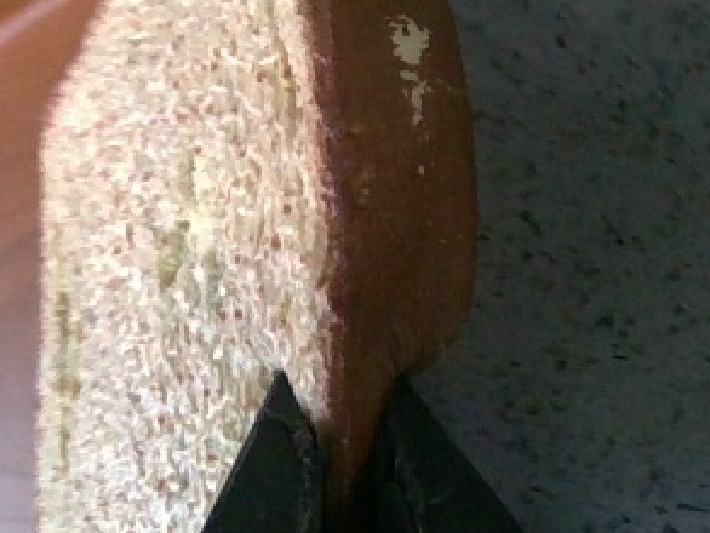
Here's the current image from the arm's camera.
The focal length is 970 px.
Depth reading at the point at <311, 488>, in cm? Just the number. 8.1
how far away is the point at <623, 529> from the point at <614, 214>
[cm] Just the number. 5.4
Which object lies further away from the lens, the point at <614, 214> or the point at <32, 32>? point at <32, 32>
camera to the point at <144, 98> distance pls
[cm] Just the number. 14.1
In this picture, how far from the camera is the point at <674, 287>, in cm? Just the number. 17.0
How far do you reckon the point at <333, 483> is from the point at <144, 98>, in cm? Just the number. 7.7
